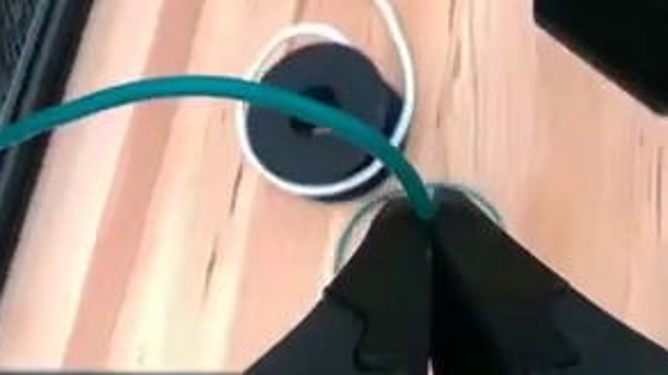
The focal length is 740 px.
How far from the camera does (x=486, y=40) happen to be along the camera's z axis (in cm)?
34.8

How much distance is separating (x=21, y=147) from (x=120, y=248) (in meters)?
0.086

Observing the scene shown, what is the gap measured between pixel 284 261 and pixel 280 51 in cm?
11.2

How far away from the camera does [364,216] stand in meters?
0.347

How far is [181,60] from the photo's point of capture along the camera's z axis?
1.350 feet

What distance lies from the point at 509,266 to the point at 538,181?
0.251m

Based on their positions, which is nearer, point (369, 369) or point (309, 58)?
point (369, 369)

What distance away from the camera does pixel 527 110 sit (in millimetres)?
331

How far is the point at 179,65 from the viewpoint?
41.2 cm

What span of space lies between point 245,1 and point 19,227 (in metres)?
0.177

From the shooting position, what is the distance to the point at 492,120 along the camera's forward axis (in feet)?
1.104

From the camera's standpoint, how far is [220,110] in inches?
15.44

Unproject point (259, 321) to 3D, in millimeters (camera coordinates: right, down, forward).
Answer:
(-34, 61, 353)

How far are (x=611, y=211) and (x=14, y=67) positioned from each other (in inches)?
13.53

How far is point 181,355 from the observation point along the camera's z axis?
362mm

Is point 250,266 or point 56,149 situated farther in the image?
point 56,149

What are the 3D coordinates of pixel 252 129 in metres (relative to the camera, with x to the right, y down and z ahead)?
(-0.037, -0.027, 0.343)

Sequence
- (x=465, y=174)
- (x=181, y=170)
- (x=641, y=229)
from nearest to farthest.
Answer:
1. (x=641, y=229)
2. (x=465, y=174)
3. (x=181, y=170)

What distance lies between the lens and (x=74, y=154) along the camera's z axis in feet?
1.378

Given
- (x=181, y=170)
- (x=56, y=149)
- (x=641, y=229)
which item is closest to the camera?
(x=641, y=229)

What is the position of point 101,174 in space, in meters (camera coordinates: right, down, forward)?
(-0.126, -0.008, 0.409)

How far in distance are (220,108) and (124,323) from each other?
11.8 cm
